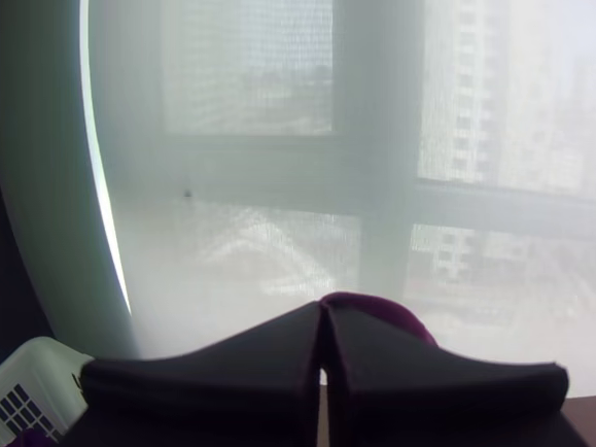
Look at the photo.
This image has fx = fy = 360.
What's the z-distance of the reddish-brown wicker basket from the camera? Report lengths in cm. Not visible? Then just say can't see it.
can't see it
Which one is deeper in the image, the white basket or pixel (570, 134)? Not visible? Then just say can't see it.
white basket
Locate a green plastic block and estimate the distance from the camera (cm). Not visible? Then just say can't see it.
can't see it
